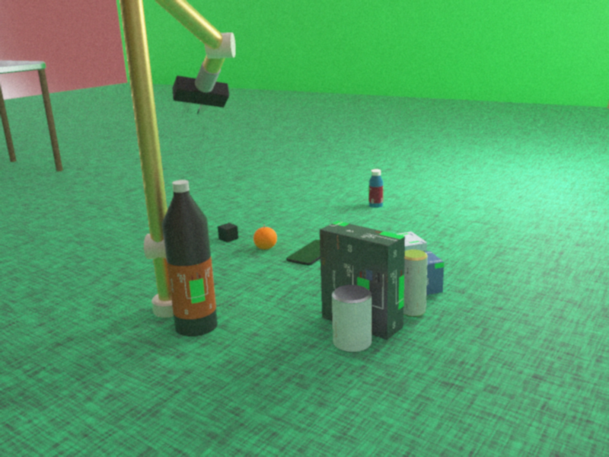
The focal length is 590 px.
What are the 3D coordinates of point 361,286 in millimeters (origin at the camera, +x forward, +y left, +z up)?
(1133, -109, -110)

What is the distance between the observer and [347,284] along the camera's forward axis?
1174mm

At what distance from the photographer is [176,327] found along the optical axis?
1204 millimetres

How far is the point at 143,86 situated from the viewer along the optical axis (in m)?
1.122

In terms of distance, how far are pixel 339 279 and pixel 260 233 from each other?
0.462 meters

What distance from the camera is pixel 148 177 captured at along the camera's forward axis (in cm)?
117.9

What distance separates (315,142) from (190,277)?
1.906 meters

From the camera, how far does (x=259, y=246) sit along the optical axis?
160.1cm

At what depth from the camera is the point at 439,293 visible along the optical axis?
133.3 centimetres

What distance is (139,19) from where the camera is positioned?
3.567ft

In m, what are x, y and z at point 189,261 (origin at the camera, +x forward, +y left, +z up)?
(1.139, 0.222, -0.064)

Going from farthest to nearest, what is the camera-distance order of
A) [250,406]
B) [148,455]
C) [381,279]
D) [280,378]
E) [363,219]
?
[363,219] → [381,279] → [280,378] → [250,406] → [148,455]

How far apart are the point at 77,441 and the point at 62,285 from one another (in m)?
0.626

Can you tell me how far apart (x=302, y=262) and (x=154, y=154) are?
0.509m

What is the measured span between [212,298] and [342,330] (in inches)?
10.98

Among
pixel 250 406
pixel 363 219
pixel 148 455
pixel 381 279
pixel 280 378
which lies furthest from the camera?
pixel 363 219

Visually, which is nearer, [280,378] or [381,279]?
[280,378]

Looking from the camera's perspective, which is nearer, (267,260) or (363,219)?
(267,260)

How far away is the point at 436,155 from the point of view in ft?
8.486

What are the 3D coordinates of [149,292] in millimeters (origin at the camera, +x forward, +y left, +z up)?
(1397, 367, -150)

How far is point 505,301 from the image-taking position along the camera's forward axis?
1.287 m

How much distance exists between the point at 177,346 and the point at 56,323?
0.998 ft

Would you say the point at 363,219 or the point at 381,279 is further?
the point at 363,219
